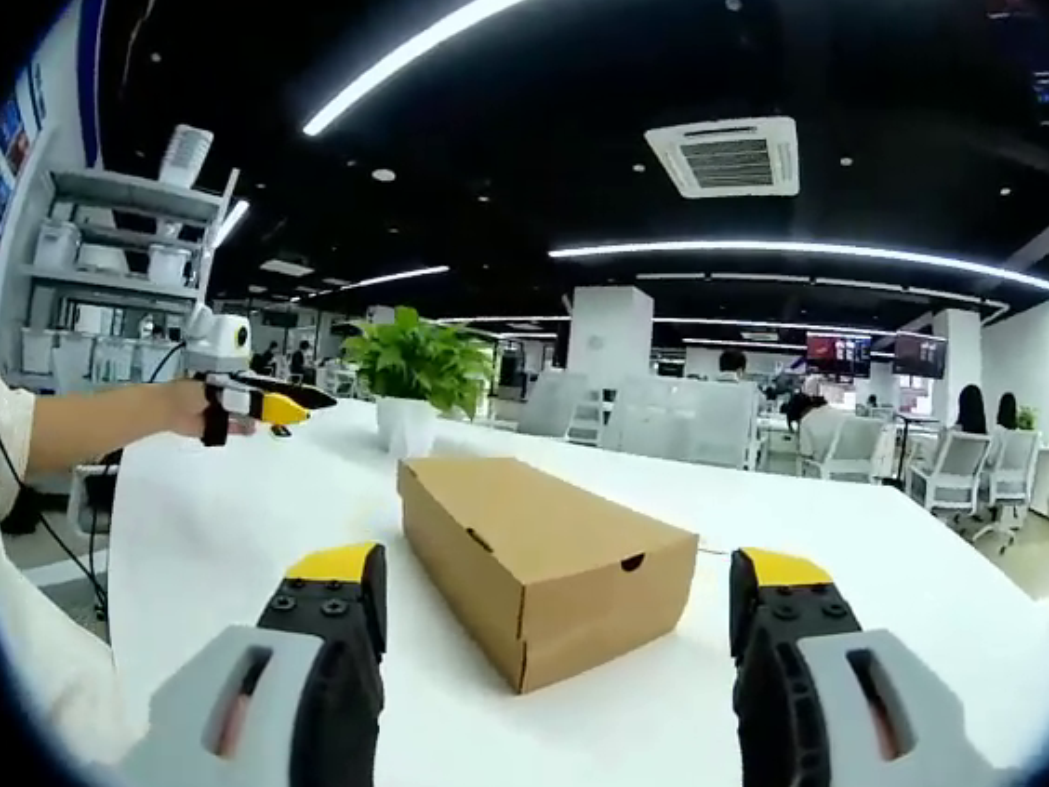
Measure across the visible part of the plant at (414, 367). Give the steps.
Real size ≈ 17.5 cm
Edge pixels: (402, 397), (433, 325)
Size in the image = √((433 − 402)² + (397 − 325)²) = 78 px
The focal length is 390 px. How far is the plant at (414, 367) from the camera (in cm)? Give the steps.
Distance from the camera = focal length × real size ÷ size in the image = 390 × 17.5 ÷ 78 = 87.5 cm
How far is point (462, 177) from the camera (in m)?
3.14
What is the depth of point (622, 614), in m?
0.23
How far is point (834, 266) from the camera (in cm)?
371.0
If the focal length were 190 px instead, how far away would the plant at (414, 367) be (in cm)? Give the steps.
Distance from the camera = focal length × real size ÷ size in the image = 190 × 17.5 ÷ 78 = 42.6 cm
